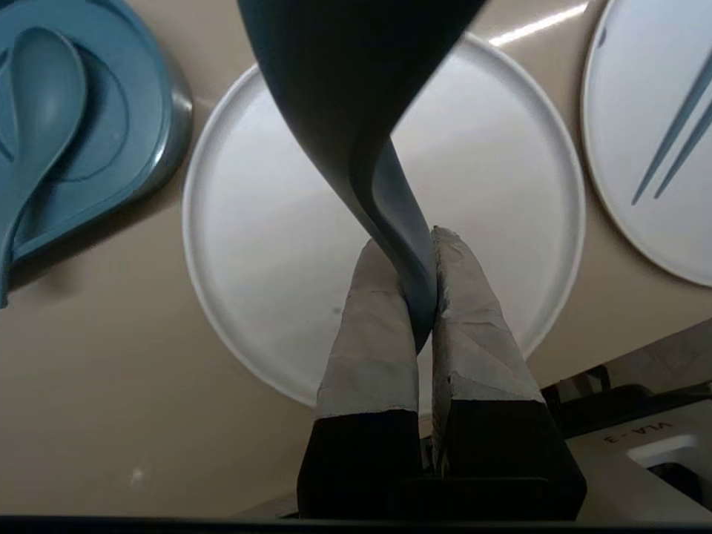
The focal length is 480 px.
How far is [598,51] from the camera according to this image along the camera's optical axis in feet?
0.906

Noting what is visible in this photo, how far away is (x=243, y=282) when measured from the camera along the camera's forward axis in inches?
11.39

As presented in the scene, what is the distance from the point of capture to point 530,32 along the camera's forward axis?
0.897 feet

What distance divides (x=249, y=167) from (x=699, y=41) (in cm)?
27.1

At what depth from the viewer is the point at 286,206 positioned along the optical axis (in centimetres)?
28.6

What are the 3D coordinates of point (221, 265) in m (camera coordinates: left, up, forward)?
(0.078, 0.001, 0.283)

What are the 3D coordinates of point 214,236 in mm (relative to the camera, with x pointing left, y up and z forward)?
(81, 17, 280)

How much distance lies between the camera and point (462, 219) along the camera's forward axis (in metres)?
0.294

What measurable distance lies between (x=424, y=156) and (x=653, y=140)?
0.140 meters

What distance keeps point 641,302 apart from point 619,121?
0.117 meters

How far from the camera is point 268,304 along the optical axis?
0.966ft

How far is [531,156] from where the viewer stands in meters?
0.288

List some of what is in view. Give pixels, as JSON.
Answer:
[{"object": "spoon", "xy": [348, 96]}]

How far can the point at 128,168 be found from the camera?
0.844 feet

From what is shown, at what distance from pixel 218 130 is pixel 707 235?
30.3 cm
